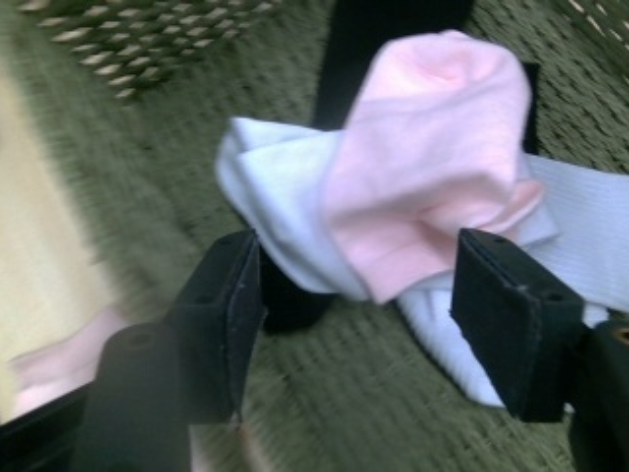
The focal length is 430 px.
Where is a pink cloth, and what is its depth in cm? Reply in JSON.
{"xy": [423, 181], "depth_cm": 16.8}
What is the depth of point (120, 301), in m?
0.117
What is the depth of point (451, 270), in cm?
19.1
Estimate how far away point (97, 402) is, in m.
0.057
